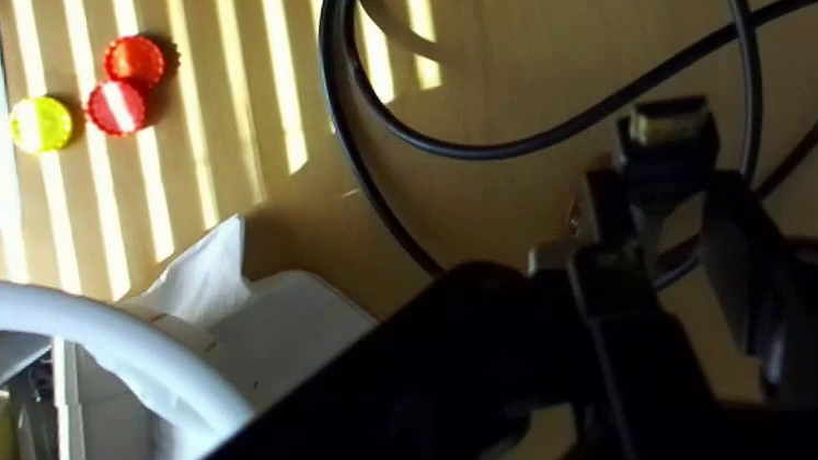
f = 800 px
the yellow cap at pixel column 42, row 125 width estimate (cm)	3
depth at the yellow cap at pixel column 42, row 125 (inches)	17
